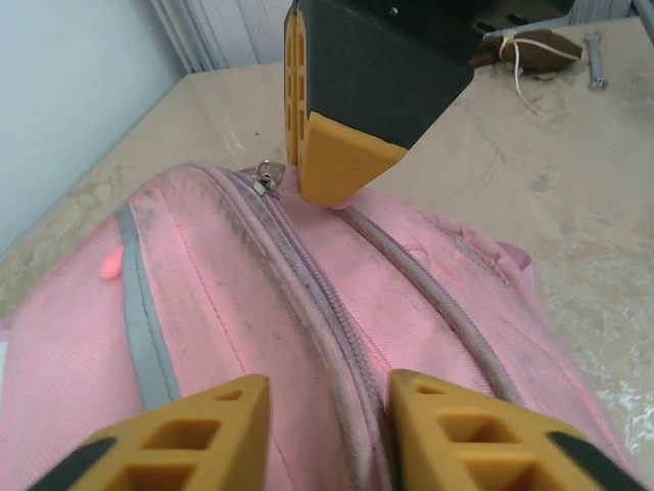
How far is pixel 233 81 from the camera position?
26.45 inches

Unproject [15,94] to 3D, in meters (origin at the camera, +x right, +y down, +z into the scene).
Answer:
(-0.422, -0.203, 0.541)

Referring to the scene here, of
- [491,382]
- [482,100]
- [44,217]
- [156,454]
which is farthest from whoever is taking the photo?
[44,217]

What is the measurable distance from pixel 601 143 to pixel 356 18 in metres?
0.346

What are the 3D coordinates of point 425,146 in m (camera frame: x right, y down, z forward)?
(0.108, -0.101, 0.420)

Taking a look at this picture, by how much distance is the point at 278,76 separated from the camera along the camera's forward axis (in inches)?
25.14

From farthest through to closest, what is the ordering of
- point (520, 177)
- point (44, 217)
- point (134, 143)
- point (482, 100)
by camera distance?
point (134, 143)
point (44, 217)
point (482, 100)
point (520, 177)

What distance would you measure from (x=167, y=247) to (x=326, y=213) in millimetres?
67

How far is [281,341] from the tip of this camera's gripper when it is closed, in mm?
29

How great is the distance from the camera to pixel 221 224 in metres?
0.155

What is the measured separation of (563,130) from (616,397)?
0.863ft

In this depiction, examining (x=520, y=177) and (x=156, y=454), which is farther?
(x=520, y=177)

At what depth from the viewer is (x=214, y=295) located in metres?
0.141

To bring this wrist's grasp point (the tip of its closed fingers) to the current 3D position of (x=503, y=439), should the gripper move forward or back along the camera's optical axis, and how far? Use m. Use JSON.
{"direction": "back", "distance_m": 0.030}

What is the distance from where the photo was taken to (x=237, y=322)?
5.18 inches

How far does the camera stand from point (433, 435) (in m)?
0.064

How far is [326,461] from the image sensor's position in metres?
0.094

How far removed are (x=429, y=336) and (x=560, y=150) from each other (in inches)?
12.78

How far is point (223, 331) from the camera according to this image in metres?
0.132

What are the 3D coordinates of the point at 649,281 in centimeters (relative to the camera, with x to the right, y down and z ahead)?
(21.7, 2.6, 26.2)

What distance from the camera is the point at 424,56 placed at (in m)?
0.123

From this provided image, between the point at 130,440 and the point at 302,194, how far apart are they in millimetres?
104

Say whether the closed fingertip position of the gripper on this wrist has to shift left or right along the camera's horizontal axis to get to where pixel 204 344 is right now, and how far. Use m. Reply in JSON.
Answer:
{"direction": "left", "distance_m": 0.040}

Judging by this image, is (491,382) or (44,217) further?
(44,217)

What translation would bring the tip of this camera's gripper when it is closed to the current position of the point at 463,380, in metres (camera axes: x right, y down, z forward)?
(0.040, 0.005, 0.021)

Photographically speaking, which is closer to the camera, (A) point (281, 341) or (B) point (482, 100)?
(A) point (281, 341)

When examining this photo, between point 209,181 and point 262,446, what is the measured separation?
11.9 centimetres
